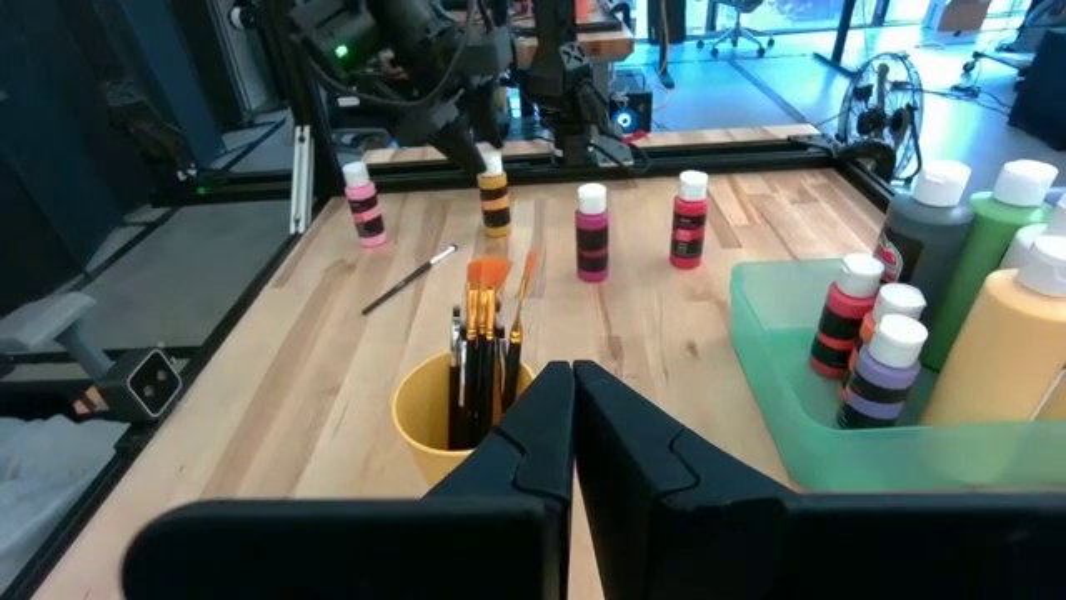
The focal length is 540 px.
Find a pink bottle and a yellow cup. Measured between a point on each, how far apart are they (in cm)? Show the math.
Pink bottle: pixel (360, 192), depth ≈ 62.1 cm
Yellow cup: pixel (420, 399), depth ≈ 32.1 cm
Gap in the image plane ≈ 22.1 cm
Depth gap = 62.1 - 32.1 = 30.0 cm
Straight-line distance = √(gap in the image plane² + depth gap²) = √(22.1² + 30.0²) = 37.3 cm
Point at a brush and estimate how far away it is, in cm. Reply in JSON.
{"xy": [512, 367], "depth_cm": 31.6}
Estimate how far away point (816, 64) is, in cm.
405.7
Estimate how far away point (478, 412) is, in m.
0.32
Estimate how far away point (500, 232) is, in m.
0.66
